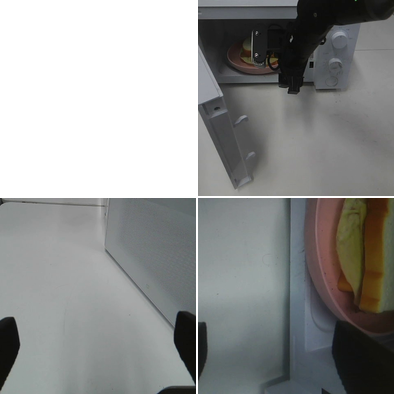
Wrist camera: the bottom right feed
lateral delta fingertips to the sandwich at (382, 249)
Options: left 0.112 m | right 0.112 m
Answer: right 0.112 m
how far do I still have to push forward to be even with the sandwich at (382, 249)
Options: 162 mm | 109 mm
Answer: 109 mm
